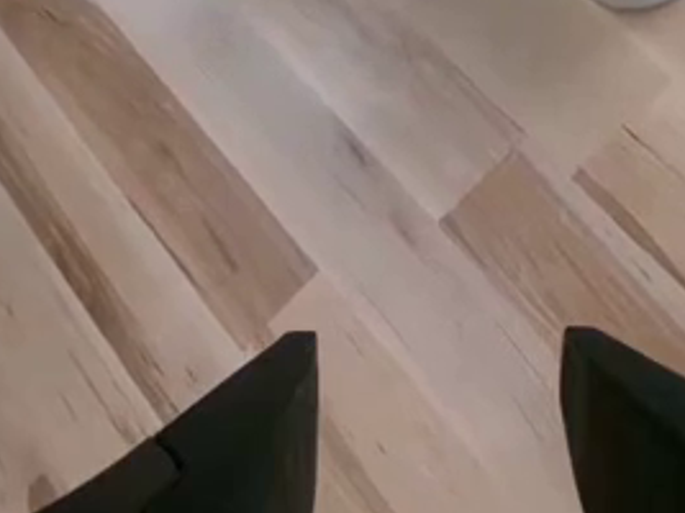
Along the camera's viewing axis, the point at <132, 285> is 34.6 cm out.
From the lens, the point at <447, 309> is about 29.3 cm away.
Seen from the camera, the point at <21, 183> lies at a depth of 37.5 cm.
